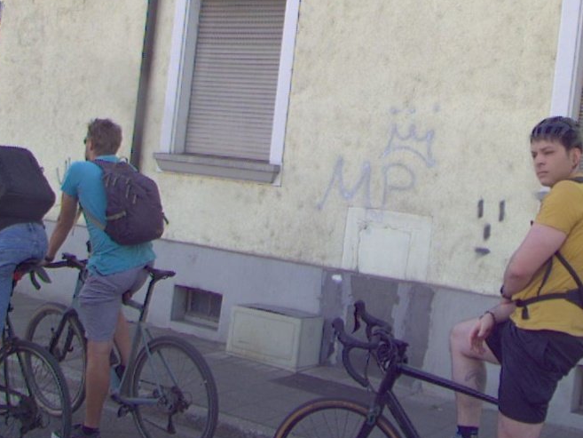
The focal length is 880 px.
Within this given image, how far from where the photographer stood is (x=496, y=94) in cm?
700

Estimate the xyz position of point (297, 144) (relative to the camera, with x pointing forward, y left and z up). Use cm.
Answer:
(807, -7, 67)

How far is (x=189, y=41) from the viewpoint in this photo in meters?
8.90

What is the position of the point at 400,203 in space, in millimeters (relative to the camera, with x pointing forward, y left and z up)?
(7454, -947, 130)

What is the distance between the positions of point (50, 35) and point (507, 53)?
17.9 ft

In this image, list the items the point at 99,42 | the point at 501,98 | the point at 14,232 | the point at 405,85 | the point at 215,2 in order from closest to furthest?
1. the point at 14,232
2. the point at 501,98
3. the point at 405,85
4. the point at 215,2
5. the point at 99,42

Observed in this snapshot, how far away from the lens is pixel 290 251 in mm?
8072

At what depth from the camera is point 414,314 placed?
725cm

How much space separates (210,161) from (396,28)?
2.18m

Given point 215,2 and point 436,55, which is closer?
point 436,55

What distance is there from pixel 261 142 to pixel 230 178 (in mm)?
454

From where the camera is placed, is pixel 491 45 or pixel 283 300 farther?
pixel 283 300

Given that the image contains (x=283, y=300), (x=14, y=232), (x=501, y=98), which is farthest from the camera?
(x=283, y=300)

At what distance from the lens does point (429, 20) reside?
735 cm

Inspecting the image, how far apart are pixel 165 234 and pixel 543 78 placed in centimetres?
338

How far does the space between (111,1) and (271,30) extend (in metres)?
2.05

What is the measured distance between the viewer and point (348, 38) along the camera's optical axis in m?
7.79

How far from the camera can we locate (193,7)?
8.89 meters

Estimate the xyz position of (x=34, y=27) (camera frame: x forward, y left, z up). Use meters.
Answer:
(10.17, 2.93, 2.12)

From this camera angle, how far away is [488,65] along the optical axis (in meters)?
7.06

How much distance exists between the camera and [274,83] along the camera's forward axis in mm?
8458

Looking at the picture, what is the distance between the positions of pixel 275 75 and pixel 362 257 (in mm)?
1989

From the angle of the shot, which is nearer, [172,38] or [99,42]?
[172,38]
